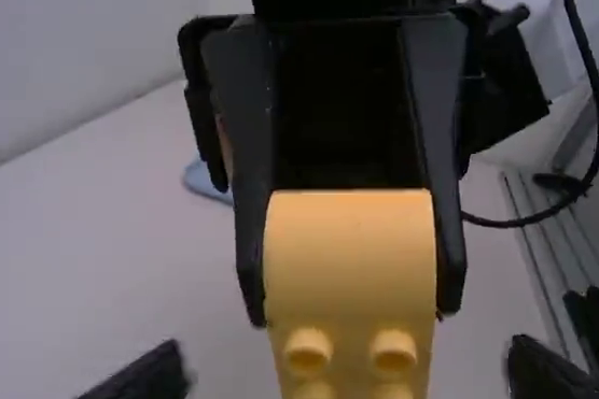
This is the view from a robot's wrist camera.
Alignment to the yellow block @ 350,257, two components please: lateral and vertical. right: 0.000 m and up: 0.033 m
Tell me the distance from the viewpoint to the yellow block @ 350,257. 0.072 m
